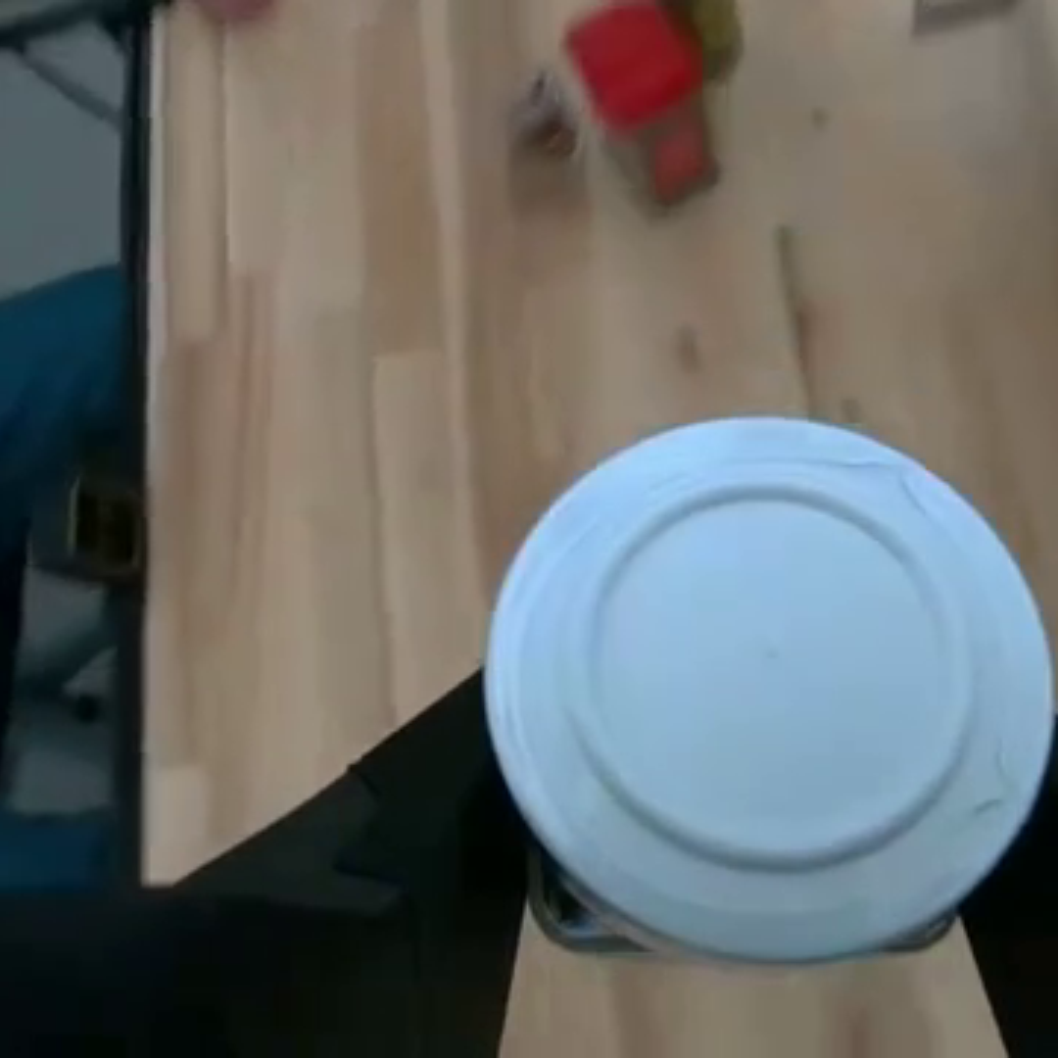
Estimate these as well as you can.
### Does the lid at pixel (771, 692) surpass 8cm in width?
nope

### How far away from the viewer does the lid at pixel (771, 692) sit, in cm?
7.1cm

